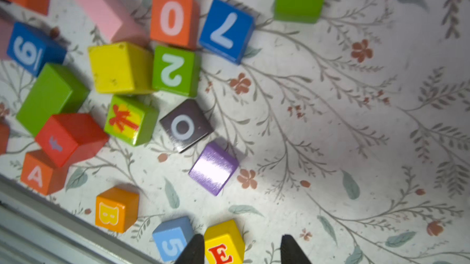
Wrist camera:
Sweeping your eyes across the image from left to right, which do you reach first, the pale pink block at 100,4 or the purple cube at 215,166?
the pale pink block

When the gripper slides sideways to push the pale pink block at 100,4, which side of the gripper leads, right or left, from the camera's view?
left

